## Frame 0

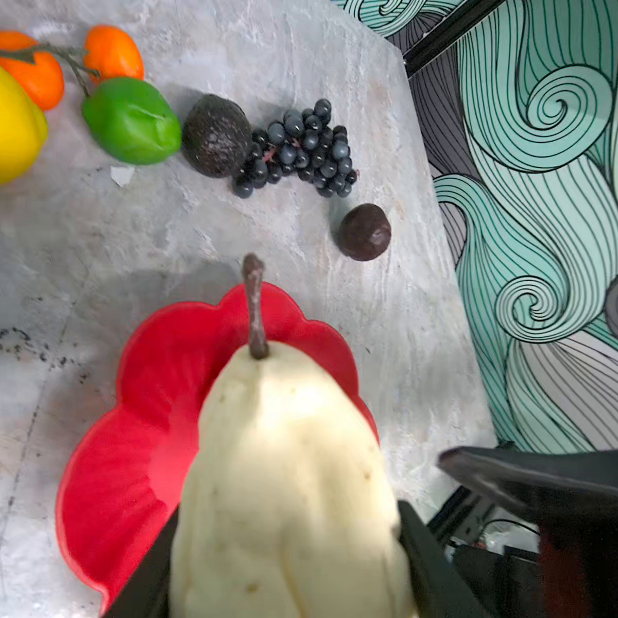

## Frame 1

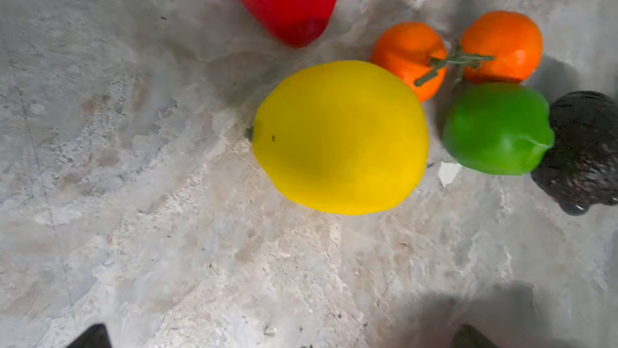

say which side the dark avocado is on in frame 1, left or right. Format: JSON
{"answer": "right"}
